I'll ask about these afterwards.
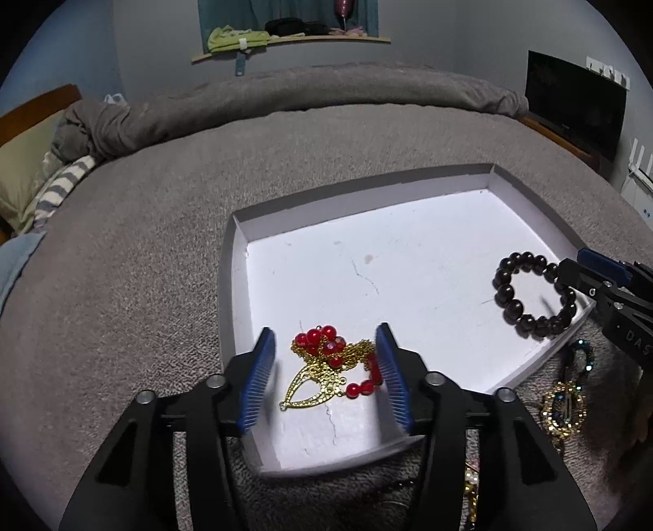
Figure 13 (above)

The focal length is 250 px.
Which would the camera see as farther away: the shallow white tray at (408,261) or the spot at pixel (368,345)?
The shallow white tray at (408,261), I'd say.
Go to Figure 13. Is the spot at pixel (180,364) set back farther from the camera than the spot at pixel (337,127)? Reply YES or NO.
NO
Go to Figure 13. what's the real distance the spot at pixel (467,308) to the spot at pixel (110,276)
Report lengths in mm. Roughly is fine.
Roughly 335 mm.
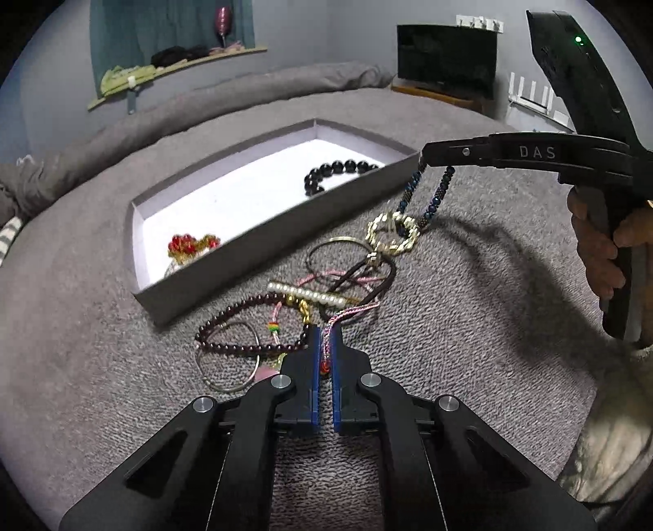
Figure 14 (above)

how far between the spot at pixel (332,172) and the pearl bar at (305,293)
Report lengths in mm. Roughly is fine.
Around 171 mm, point to point.
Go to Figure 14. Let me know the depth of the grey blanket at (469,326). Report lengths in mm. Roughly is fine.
It's roughly 133 mm from the lens.
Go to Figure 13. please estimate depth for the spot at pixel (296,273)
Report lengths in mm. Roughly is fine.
The spot at pixel (296,273) sits about 187 mm away.
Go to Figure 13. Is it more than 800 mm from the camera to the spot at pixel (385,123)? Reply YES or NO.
NO
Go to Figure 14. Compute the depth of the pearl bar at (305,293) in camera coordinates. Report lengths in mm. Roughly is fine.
Somewhere near 156 mm.
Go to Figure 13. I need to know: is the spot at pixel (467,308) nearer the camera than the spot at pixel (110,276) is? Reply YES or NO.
YES
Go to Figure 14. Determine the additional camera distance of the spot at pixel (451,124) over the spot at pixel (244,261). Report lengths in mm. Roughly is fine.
That's about 269 mm.
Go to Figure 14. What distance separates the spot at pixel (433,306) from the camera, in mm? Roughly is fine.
143 mm from the camera.
